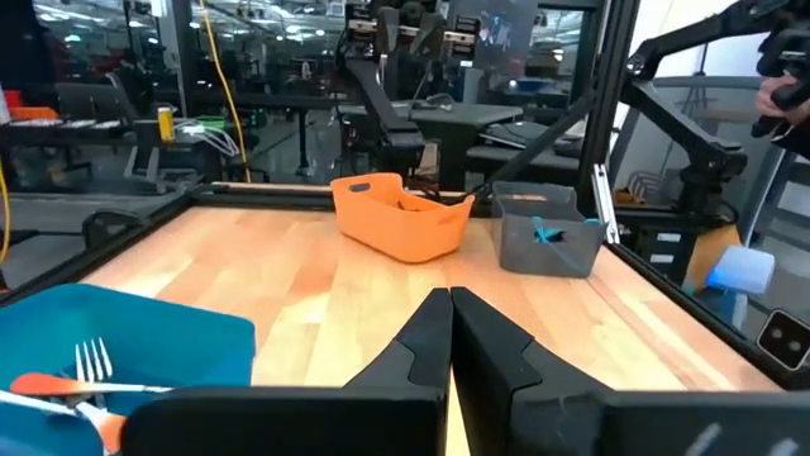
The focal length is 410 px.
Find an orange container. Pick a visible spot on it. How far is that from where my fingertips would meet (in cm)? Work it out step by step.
Where the fingertips would meet: at (447, 304), depth ~ 11.0 cm
Orange container: at (406, 226), depth ~ 52.7 cm
Forward = object depth - fingertip depth = 52.7 - 11.0 = 41.7 cm
Right of the fingertips ~ -1.3 cm
Down from the fingertips ~ -2.7 cm
Straight-line distance = sqrt(forward**2 + right**2 + down**2) = sqrt(41.7**2 + (-1.3)**2 + (-2.7)**2) = 41.8 cm
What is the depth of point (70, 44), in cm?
306.8
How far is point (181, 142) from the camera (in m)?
1.874
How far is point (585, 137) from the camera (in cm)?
73.4
